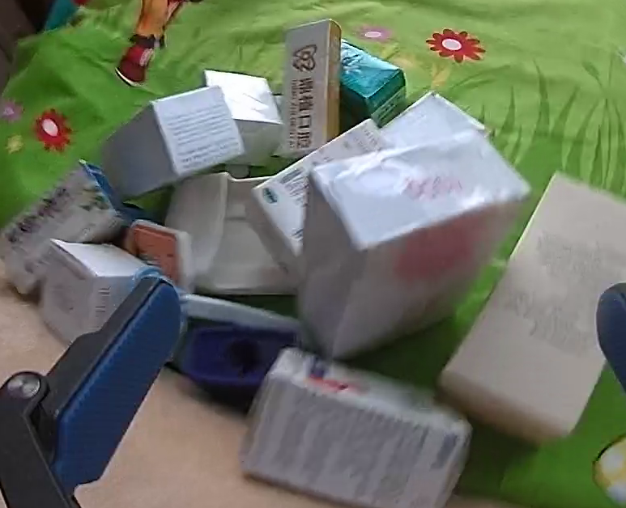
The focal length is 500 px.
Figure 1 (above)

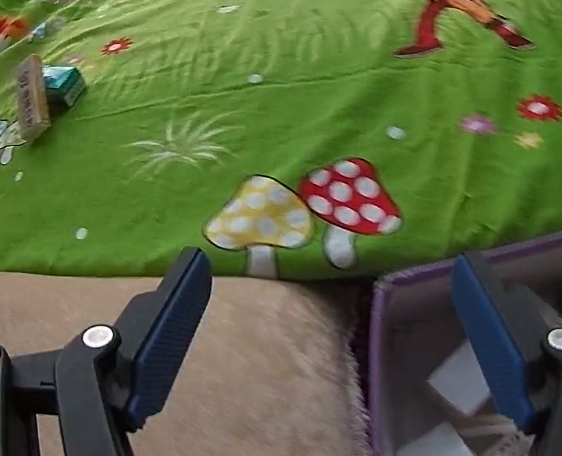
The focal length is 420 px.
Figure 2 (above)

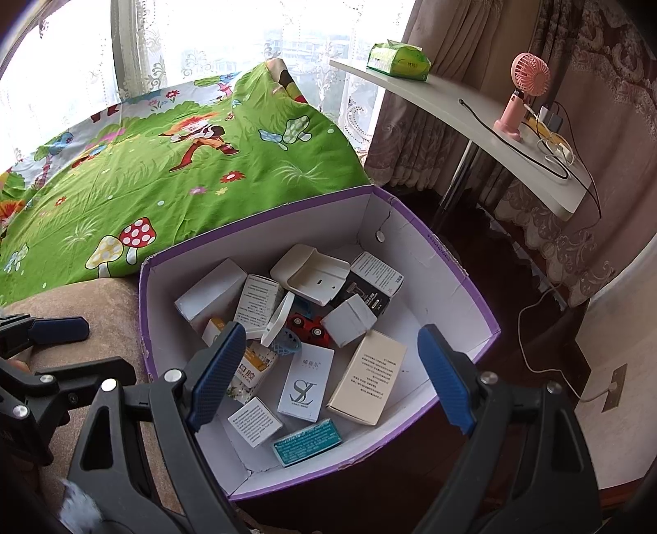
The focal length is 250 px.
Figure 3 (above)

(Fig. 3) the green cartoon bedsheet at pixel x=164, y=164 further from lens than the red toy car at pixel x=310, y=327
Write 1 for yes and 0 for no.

1

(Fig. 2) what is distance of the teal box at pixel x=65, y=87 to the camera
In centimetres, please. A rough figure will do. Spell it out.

thirty-four centimetres

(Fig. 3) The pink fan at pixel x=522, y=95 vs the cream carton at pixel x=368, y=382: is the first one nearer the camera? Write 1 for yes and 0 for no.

0

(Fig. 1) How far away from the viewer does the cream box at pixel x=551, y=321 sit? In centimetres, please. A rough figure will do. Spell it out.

sixteen centimetres

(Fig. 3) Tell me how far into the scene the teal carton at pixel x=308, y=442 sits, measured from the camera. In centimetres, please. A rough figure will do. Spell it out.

twenty centimetres

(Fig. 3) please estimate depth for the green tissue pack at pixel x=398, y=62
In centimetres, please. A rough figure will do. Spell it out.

forty-four centimetres

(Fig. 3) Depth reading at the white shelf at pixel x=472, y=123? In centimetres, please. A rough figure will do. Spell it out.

thirty-four centimetres

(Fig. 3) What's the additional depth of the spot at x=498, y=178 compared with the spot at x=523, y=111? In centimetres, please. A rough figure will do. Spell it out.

eighty-two centimetres

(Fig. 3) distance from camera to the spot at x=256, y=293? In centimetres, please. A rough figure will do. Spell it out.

twenty-seven centimetres

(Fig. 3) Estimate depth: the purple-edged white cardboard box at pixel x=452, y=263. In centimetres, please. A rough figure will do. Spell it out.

twenty-six centimetres

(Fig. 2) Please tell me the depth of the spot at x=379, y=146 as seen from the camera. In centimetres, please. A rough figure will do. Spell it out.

twenty-six centimetres

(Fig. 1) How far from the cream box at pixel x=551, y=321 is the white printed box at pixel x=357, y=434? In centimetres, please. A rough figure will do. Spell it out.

eight centimetres

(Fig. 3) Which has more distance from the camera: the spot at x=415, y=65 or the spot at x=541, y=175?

the spot at x=415, y=65

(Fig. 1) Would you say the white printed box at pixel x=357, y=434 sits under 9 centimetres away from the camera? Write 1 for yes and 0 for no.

0

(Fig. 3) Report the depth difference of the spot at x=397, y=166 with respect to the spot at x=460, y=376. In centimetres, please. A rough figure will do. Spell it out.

one hundred one centimetres

